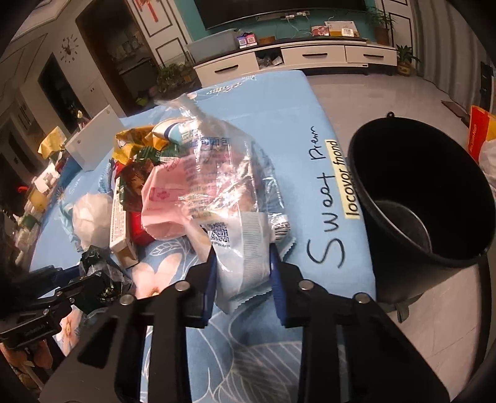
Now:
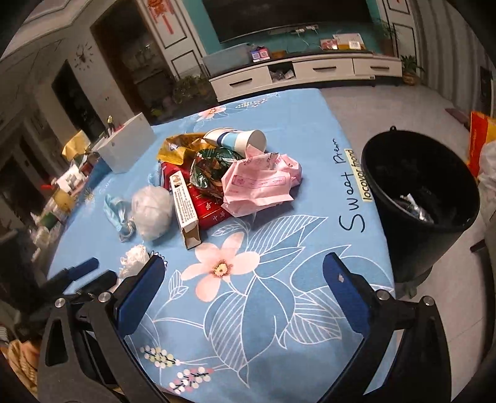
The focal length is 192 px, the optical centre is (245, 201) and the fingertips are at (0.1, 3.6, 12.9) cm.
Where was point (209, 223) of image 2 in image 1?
[146, 239]
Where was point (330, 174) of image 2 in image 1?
[303, 175]
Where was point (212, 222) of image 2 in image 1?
[149, 238]
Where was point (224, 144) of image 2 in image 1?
[171, 138]
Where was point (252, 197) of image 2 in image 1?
[183, 215]
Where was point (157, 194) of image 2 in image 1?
[93, 205]
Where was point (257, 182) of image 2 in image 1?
[190, 192]
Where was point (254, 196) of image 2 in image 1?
[185, 212]
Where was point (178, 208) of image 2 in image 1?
[112, 221]
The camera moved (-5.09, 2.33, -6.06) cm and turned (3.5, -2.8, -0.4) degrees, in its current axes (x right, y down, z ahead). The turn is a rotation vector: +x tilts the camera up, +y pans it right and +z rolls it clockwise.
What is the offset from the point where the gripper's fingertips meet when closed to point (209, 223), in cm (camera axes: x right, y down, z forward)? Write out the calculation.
Same point in image 1: (146, 239)
Lens distortion: too large to triangulate
Depth ≈ 24.6 cm
Right of the camera = (x - centre x) * depth / focal length = (209 - 245) * 24.6 / 192 = -4.6 cm
Down from the camera = (y - centre y) * depth / focal length = (223 - 201) * 24.6 / 192 = 2.8 cm
From the fingertips = (right, down, depth) - fingertips = (-4.6, 2.8, 24.6) - (0.1, 3.6, 12.9) = (-4.7, -0.8, 11.7) cm
Between the fingers? no
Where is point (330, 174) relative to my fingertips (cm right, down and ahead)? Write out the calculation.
Same point in image 1: (303, 175)
Lens distortion: too large to triangulate
Depth ≈ 24.3 cm
Right of the camera ≈ 11.7 cm
Down from the camera ≈ -3.7 cm
From the fingertips = (right, down, depth) - fingertips = (11.7, -3.7, 24.3) - (0.1, 3.6, 12.9) = (11.6, -7.3, 11.4) cm
Between the fingers? no
